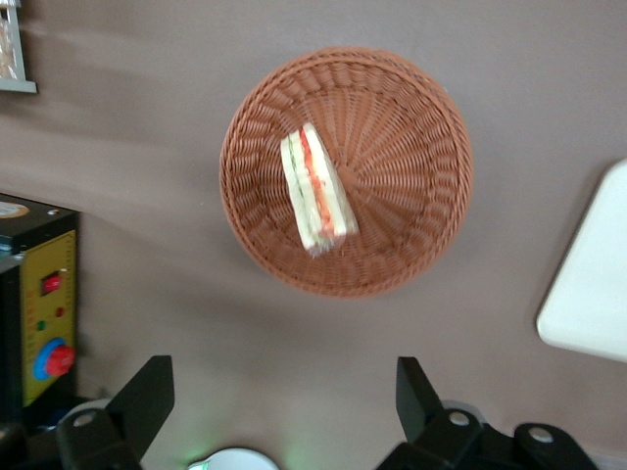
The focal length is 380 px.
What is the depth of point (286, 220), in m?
0.504
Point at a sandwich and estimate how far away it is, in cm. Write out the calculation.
Location: (316, 191)
Edges: (290, 198), (339, 178)
Size in pixels = √((339 - 290)² + (198 - 178)²) = 53 px
Real size ≈ 5.9 cm
Depth = focal length × real size / size in pixels = 380 × 5.9 / 53 = 42.3 cm
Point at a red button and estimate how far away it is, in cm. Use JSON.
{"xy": [61, 360], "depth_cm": 53.3}
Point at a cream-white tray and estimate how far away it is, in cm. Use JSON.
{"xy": [593, 284], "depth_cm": 51.9}
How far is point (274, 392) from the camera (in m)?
0.614
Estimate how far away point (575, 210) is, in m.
0.491
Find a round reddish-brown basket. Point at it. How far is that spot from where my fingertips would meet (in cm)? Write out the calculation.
Where the fingertips would meet: pixel (287, 361), depth ≈ 16.3 cm
Round reddish-brown basket: pixel (411, 147), depth ≈ 46.2 cm
Ahead = object depth - fingertip depth = 46.2 - 16.3 = 29.9 cm
Right of the fingertips ≈ 12.9 cm
Down from the fingertips ≈ -16.5 cm
Distance = √(ahead² + right² + down²) = √(29.9² + 12.9² + (-16.5)²) = 36.5 cm
